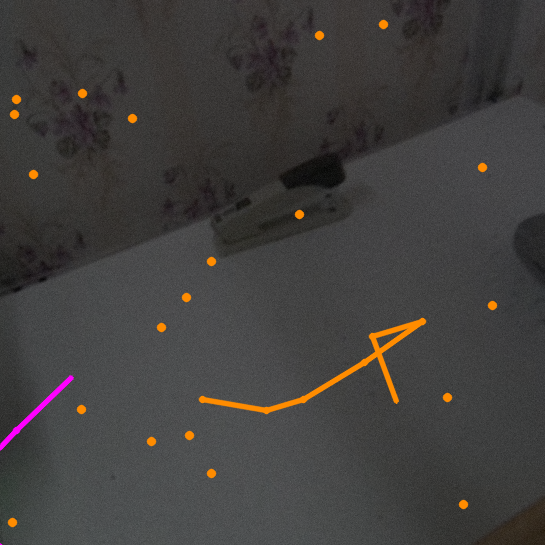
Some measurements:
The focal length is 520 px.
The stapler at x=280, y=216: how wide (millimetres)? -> around 55 millimeters
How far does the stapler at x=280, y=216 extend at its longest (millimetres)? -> around 143 millimeters
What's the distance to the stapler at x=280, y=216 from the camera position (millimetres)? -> around 543 millimeters
